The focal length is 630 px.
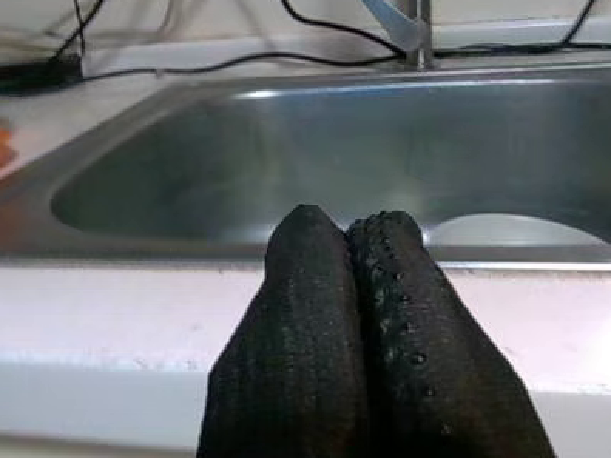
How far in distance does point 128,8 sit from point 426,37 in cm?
36.4

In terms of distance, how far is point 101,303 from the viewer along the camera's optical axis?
26.1 cm

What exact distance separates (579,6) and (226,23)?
39.5cm

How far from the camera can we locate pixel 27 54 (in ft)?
2.51

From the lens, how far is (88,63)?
0.76 metres

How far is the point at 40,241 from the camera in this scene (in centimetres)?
31.8

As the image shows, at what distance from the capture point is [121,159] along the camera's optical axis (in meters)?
0.51

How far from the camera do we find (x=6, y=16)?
75.3cm

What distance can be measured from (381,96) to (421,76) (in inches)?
1.77

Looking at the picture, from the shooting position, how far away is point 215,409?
0.211 ft

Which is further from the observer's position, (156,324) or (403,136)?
(403,136)

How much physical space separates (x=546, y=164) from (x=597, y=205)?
2.39 inches

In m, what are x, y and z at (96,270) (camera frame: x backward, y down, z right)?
(-0.285, 0.019, -0.096)

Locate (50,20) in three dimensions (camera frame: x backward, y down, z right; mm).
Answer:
(-739, -254, -311)

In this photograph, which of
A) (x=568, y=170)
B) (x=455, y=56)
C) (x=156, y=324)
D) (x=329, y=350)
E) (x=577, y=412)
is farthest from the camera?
(x=455, y=56)

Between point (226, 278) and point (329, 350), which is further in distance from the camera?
point (226, 278)

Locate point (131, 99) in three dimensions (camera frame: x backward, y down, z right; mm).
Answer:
(-627, -133, -178)

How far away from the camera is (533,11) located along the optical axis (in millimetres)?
652

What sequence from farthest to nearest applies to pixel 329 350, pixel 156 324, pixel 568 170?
pixel 568 170, pixel 156 324, pixel 329 350

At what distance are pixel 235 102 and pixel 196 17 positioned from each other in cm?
17.6

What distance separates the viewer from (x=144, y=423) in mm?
231

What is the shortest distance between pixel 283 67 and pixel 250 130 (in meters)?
0.12

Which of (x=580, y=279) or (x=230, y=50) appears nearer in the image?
(x=580, y=279)
